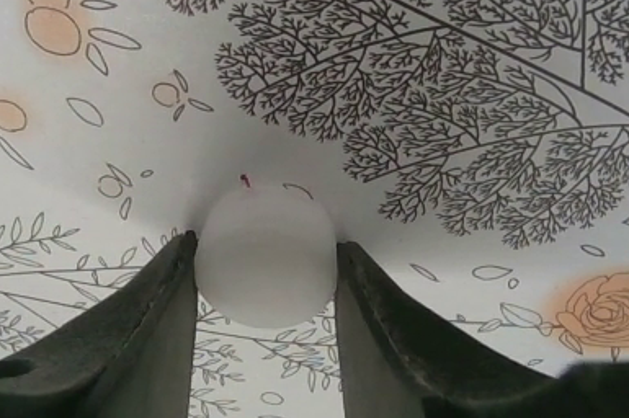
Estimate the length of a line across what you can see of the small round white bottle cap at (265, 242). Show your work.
Physical span ≈ 3.2 cm
Edges: (265, 185), (265, 327)
Span in pixels = 327 - 185 = 142 px
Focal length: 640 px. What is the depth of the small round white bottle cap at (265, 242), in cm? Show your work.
Depth = focal length × physical span / span in pixels = 640 × 3.2 / 142 = 14.4 cm
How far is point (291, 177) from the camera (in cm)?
13.8
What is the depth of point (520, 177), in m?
0.13
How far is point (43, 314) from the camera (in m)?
0.17
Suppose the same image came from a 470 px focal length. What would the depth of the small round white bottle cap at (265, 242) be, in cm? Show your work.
Depth = focal length × physical span / span in pixels = 470 × 3.2 / 142 = 10.6 cm
